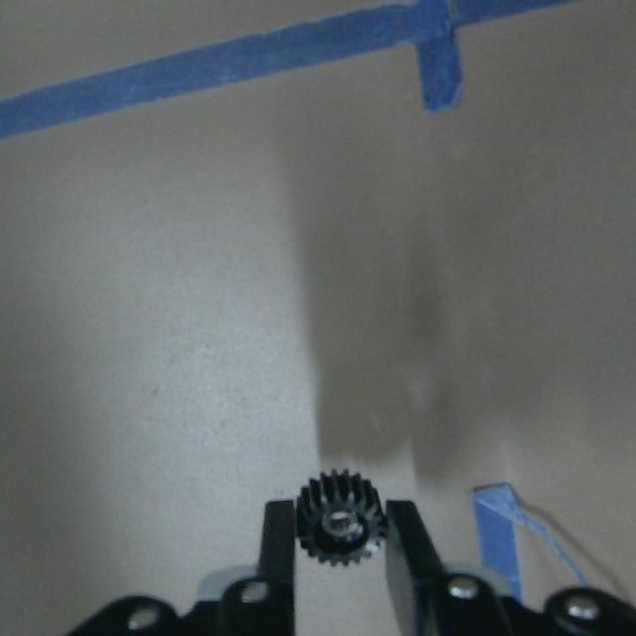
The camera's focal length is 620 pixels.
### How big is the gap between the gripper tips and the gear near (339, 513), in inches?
0.4in

